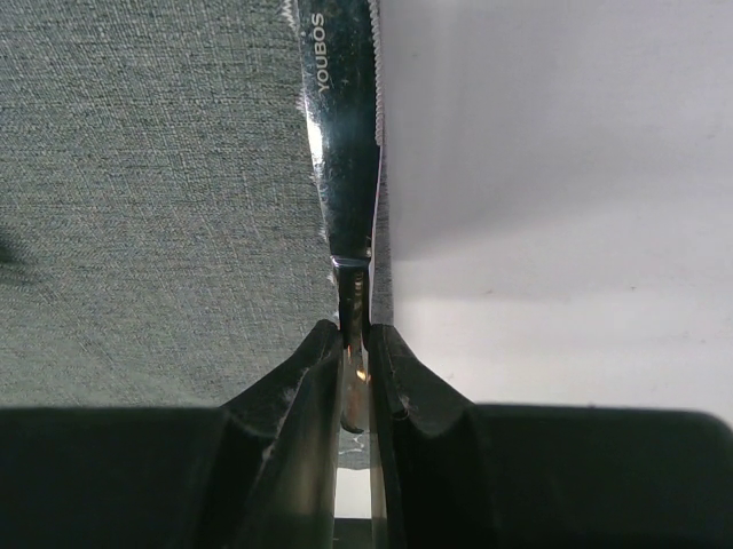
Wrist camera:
**Question:** distance camera the spot at pixel (630, 169)
**Answer:** 0.133 m

**Question:** Would you say the spot at pixel (730, 406) is behind the spot at pixel (209, 165), depth-wise, from the camera's view? Return a boolean.
**Answer:** true

**Question:** Which one is more distant from the lens: the spot at pixel (338, 199) or the spot at pixel (656, 295)?
**Answer:** the spot at pixel (656, 295)

**Question:** Camera-wise, the spot at pixel (353, 138) or the spot at pixel (424, 94), which is closer?
**Answer:** the spot at pixel (353, 138)

